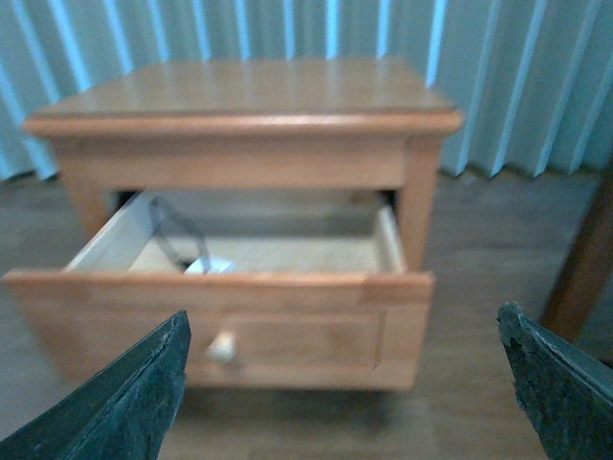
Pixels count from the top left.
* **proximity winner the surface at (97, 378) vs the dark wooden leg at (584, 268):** the surface at (97, 378)
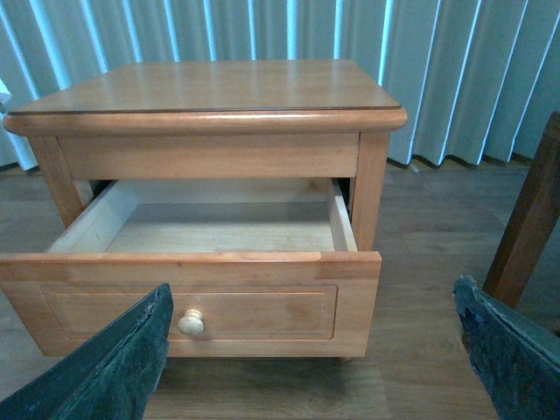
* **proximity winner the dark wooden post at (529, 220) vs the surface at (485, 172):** the dark wooden post at (529, 220)
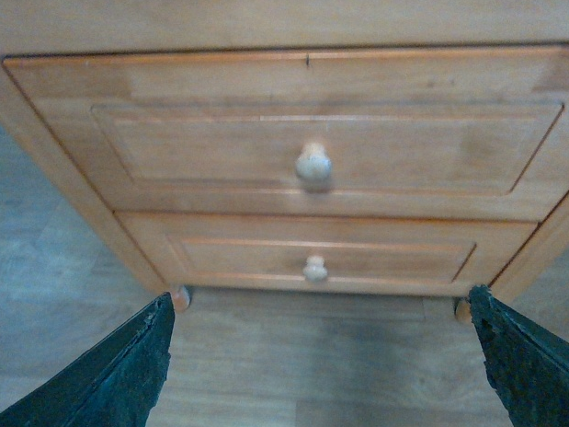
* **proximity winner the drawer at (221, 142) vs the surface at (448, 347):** the drawer at (221, 142)
